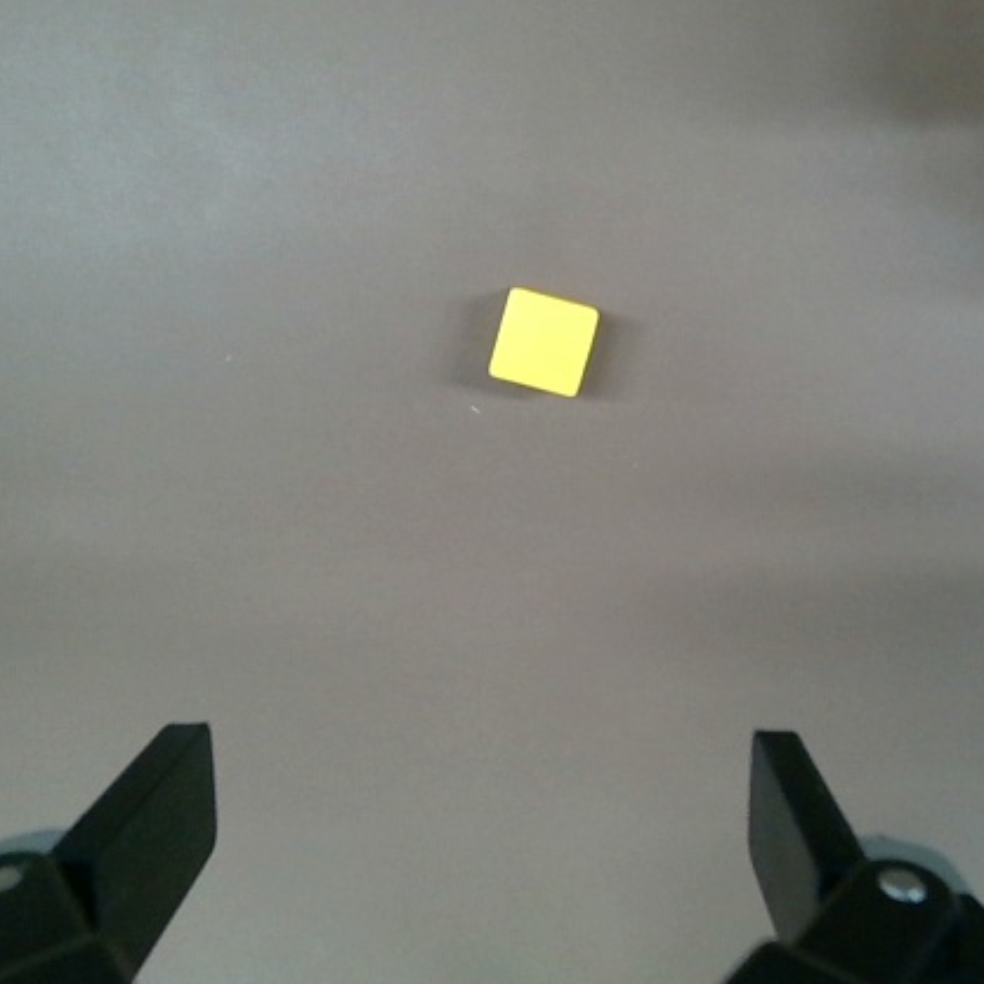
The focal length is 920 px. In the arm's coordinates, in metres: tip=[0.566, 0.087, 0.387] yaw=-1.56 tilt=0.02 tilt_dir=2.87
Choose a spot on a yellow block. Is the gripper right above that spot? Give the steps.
Yellow block: pixel (541, 348)
Spot straight below the gripper: (530, 432)
Error right in the picture: about 0.008 m
Error up in the picture: about 0.053 m
Picture right, in the arm's axes = (cos(yaw), sin(yaw)) = (cos(-1.56), sin(-1.56)) = (0.011, -1.000)
Picture up, in the arm's axes = (-sin(yaw), cos(yaw)) = (1.000, 0.011)
Move = error right * picture right + error up * picture up = 0.008 * (0.011, -1.000) + 0.053 * (1.000, 0.011) = (0.053, -0.007) m
New position = tip + move = (0.566, 0.087) + (0.053, -0.007) = (0.619, 0.080) m
Length of the move = sqrt(0.053^2 + (-0.007)^2) = 0.053 m
Lined up (within 0.02 m)? 0.053 >= 0.02, so no
